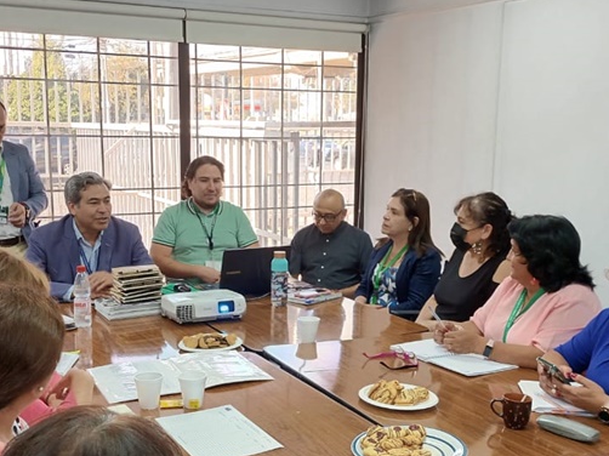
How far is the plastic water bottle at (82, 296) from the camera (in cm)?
288.3
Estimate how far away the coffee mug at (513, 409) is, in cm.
187.8
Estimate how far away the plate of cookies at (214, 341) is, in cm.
257.0
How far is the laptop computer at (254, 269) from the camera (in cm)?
335.9
